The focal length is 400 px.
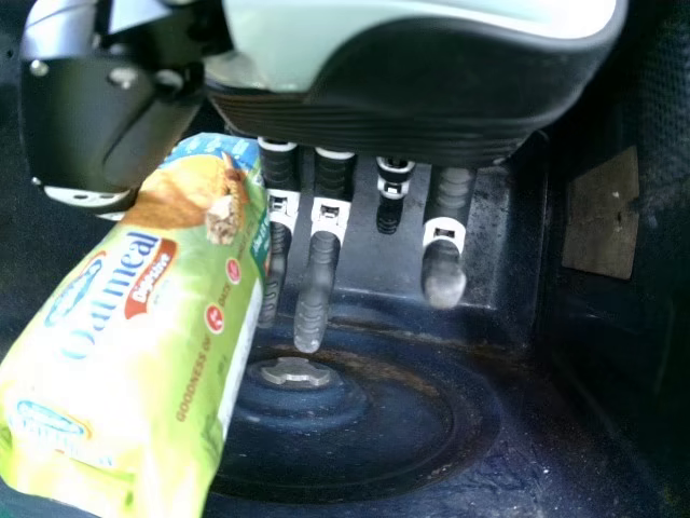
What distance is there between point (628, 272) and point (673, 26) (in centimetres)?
9.6

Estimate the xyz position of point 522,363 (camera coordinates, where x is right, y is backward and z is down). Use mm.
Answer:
(113, -251, 90)

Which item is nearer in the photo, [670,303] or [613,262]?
[670,303]

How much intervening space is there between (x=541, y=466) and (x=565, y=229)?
163 mm

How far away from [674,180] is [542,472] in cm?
10.7

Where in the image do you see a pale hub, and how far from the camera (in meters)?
[297,373], 0.193 meters

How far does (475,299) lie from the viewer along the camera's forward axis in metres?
0.319

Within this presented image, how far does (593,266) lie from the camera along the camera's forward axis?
0.582 ft

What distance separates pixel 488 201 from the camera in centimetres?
31.8

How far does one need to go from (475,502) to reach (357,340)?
0.195 meters

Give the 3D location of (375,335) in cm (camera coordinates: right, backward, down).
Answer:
(1.3, -30.0, 7.8)

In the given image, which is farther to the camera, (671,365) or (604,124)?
(604,124)

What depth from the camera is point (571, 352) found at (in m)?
0.194

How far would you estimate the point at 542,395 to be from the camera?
0.186 meters

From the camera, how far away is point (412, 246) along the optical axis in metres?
0.337

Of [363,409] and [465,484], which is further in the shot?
[363,409]

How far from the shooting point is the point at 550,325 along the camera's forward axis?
0.244 metres

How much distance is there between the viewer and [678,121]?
0.320 feet
